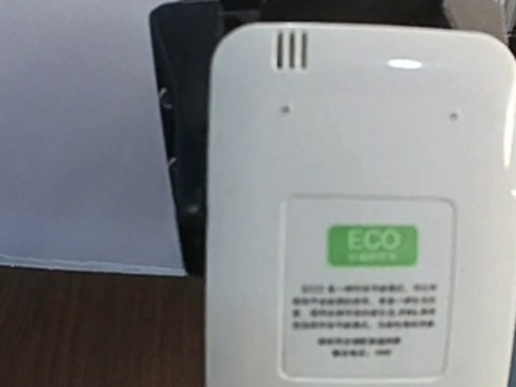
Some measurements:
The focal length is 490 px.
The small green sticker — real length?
0.5 inches
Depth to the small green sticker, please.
3.0 inches
